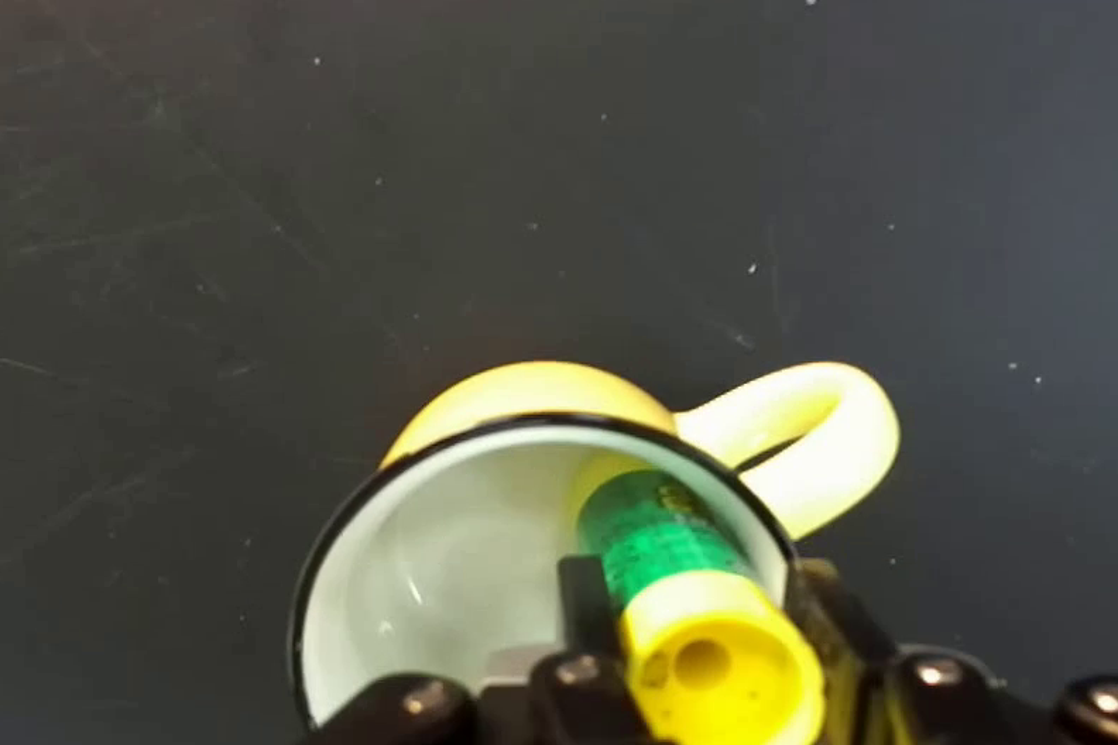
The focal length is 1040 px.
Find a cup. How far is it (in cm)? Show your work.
Location: (427, 587)
Endpoints: (299, 582), (893, 415)
Size in pixels = √((893 - 299)² + (582 - 415)²) = 617 px
Physical size ≈ 11.7 cm
Depth = focal length · physical size / size in pixels = 1040 · 11.7 / 617 = 19.7 cm
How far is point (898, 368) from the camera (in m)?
0.260
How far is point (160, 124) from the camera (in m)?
0.244
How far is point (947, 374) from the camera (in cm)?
26.0
